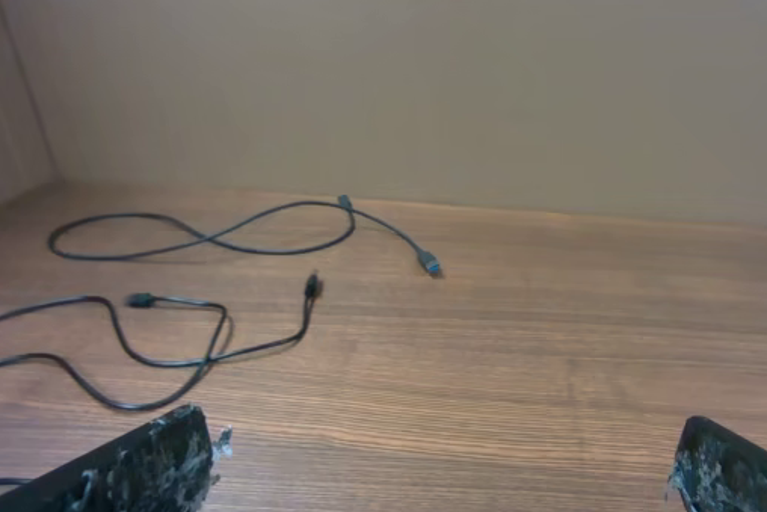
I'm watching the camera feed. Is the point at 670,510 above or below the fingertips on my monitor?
Below

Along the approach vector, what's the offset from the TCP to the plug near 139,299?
Approximately 0.282 meters

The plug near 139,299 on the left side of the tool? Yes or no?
Yes

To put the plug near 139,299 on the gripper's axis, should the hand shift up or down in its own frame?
Down

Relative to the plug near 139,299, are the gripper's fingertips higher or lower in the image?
Lower

